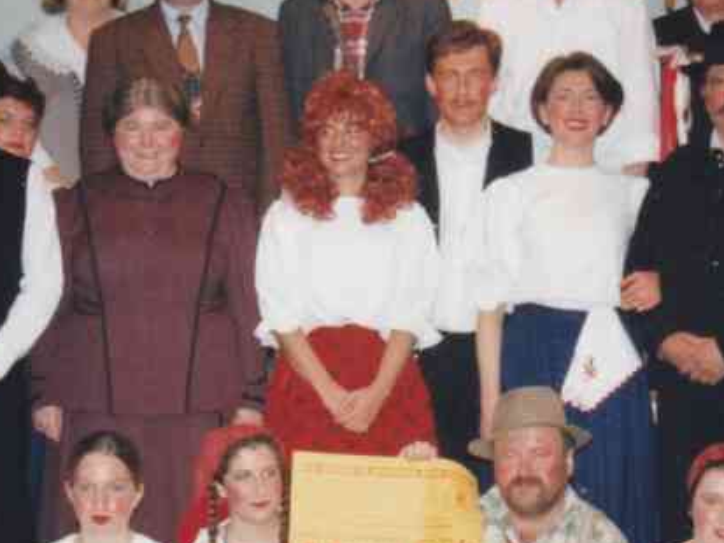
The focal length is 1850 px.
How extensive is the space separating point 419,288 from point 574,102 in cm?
58

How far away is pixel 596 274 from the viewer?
4430 mm

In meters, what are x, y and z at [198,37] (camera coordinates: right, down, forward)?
(-0.43, -0.62, 4.95)

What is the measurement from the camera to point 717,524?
3.66 m

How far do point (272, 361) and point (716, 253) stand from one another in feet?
3.76

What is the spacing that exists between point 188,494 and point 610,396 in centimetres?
105

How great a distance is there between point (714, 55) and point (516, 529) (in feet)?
4.35

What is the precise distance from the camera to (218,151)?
16.0 feet

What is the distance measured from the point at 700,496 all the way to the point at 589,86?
1.21m

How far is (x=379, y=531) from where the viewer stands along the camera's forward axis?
10.6 ft

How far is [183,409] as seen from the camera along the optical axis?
453 cm

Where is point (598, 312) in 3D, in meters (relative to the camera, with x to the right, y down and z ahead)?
(0.57, 0.10, 4.43)

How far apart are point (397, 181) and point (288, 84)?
0.66 m

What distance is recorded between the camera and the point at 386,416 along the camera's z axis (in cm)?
438

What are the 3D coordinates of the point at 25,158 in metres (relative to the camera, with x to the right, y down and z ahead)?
(-0.85, -0.28, 4.71)

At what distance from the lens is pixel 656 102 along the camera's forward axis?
4.88 meters

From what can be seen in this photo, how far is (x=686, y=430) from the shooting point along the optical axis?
4391 mm

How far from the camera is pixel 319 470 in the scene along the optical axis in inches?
128
